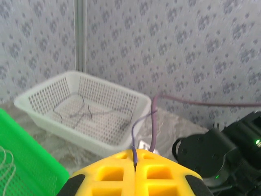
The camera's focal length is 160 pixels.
what depth is the surface at (91,10) at
In mm, please. Number only.

722

How far does the surface at (60,135) lie from the point of view of this shot in mm? Number only.

472

How far away does the surface at (230,63) sit from the point where this was shot in mm? Number only.

570

the depth at the surface at (83,24) in mm? Number only.

761

depth from camera for the surface at (49,96)
In mm, please. Number only.

546

How far does the camera sit from the surface at (59,40) in mm? Number only.

714

Can you tell how far the surface at (73,61) is from the camera in mm? Number only.

847

